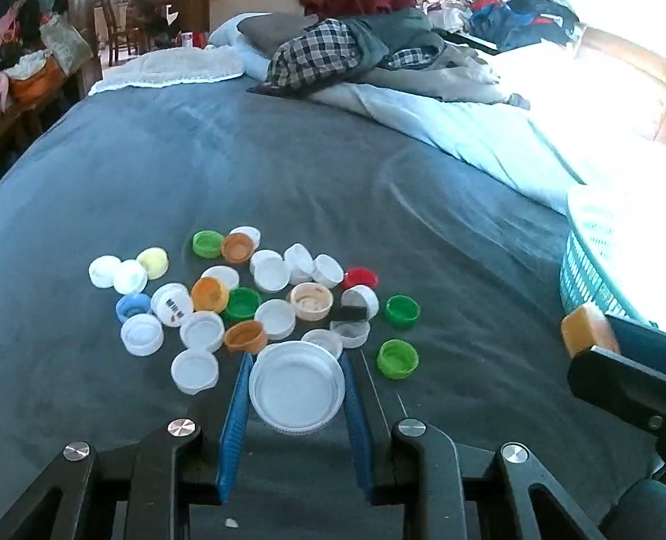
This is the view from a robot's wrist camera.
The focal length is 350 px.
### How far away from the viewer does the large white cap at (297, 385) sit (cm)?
around 10.6 cm

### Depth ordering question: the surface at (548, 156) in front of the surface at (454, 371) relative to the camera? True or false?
false

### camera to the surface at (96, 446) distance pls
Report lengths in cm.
around 16.2 cm

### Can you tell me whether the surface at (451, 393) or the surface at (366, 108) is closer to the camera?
the surface at (451, 393)

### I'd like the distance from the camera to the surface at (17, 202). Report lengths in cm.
around 31.4 cm

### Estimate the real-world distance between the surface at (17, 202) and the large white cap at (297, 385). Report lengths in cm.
around 46.4 cm

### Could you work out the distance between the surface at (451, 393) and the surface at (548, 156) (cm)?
around 59.5 cm

